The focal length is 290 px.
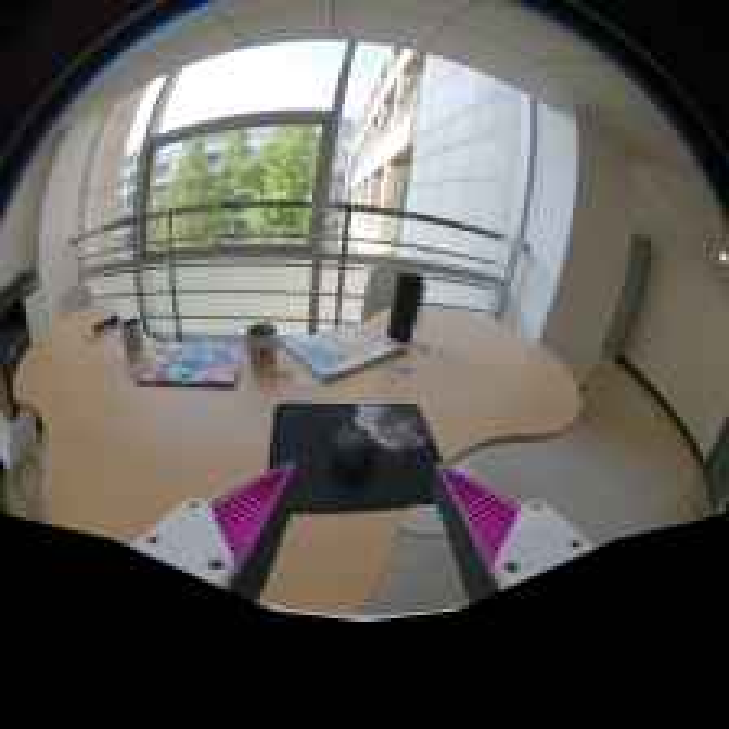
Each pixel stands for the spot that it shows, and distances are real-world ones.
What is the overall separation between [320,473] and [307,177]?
1.837 m

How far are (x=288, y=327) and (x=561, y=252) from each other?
207.6 centimetres

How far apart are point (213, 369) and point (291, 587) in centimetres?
52.0

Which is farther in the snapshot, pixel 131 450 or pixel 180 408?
pixel 180 408

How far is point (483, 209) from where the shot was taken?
2.282m

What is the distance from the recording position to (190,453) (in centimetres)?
40.7

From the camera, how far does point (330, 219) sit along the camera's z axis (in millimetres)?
1718

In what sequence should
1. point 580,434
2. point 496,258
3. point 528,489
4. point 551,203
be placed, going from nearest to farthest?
1. point 528,489
2. point 551,203
3. point 580,434
4. point 496,258

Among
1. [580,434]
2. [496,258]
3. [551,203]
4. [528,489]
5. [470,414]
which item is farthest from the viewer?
[496,258]

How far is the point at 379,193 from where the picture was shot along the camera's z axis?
1.894 m

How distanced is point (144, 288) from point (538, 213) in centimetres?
317.4

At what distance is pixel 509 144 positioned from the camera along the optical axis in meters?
1.694

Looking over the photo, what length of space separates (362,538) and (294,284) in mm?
1854

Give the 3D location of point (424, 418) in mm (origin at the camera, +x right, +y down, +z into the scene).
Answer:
(124, 113, 577)

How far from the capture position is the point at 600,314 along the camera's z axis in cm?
171.6

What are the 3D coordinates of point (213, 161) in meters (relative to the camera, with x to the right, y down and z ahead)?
(-1.043, -1.390, 1.348)

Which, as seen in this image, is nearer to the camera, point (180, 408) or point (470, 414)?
point (180, 408)

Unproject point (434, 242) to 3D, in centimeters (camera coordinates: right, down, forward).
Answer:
(51.0, -88.9, 192.0)

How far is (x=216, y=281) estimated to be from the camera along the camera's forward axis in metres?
1.817

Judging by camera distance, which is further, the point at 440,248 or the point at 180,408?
the point at 440,248

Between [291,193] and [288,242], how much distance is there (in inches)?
13.90

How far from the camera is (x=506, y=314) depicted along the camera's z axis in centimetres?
216.1

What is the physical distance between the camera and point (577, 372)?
6.582ft
